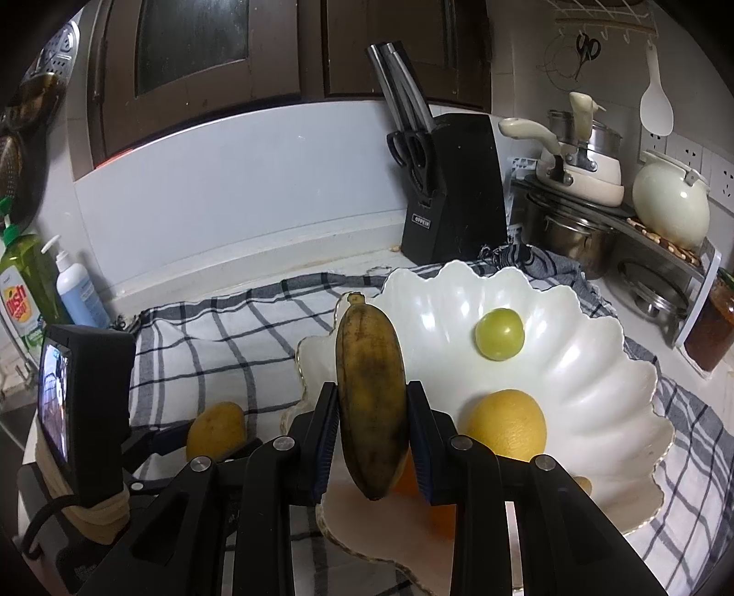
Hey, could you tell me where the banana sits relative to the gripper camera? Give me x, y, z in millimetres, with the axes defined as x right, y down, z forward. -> 0, 22, 105
